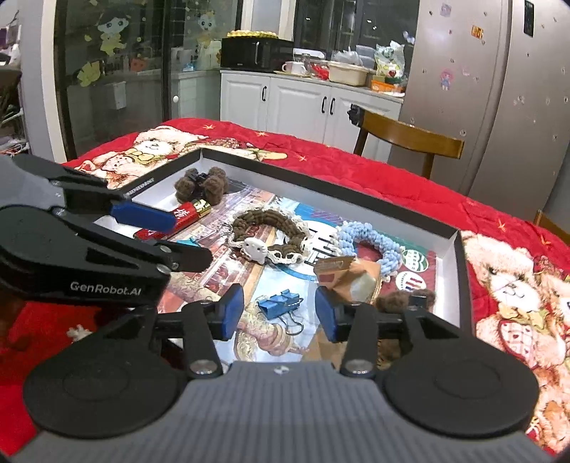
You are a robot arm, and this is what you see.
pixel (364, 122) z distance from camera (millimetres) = 928
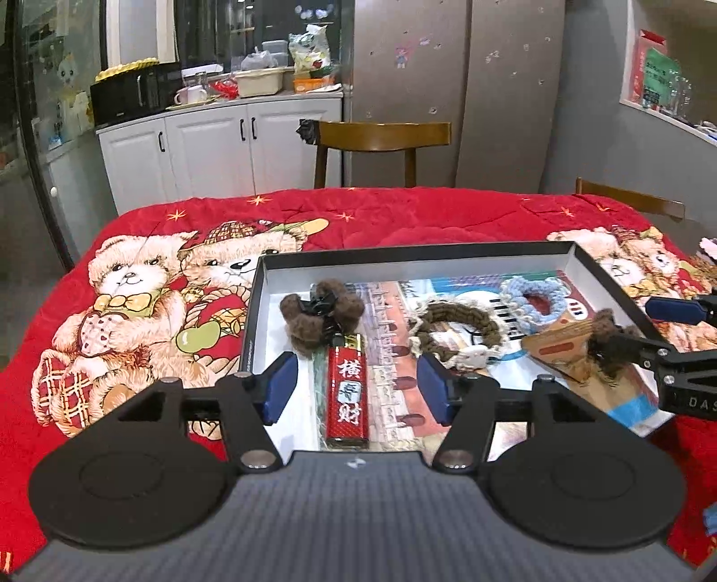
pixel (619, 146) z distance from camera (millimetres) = 928
